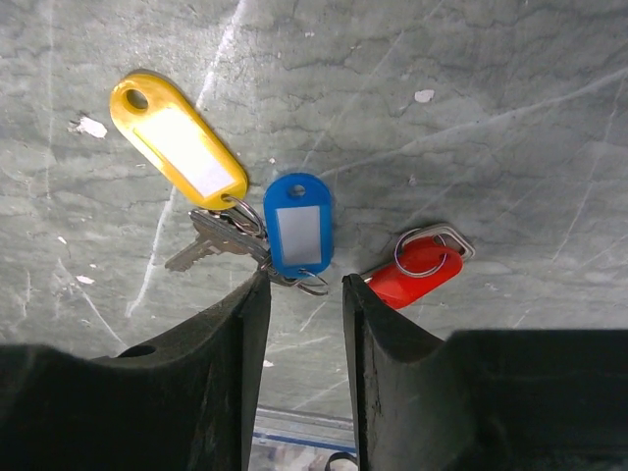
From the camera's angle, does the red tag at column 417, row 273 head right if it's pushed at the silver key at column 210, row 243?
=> No
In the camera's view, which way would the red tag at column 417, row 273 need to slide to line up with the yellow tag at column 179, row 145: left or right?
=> Left
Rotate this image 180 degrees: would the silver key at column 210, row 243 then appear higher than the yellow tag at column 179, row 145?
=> Yes
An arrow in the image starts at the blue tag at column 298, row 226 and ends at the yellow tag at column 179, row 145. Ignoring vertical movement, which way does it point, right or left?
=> Left
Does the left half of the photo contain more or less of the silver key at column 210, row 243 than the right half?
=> More
